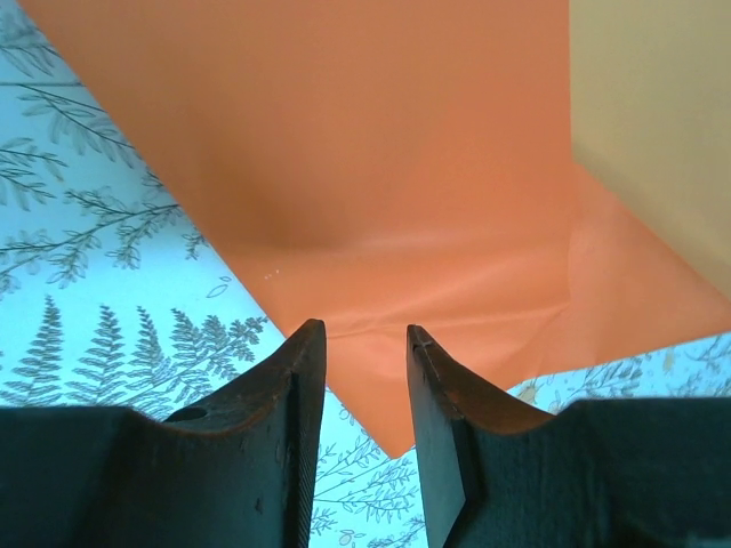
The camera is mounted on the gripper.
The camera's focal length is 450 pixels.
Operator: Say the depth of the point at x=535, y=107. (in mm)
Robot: 246 mm
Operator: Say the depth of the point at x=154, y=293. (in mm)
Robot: 179 mm
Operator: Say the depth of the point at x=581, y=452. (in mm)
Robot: 34 mm
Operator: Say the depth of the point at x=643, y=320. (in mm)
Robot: 348 mm
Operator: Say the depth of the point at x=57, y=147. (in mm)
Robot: 153 mm
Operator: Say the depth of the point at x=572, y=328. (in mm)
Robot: 309 mm
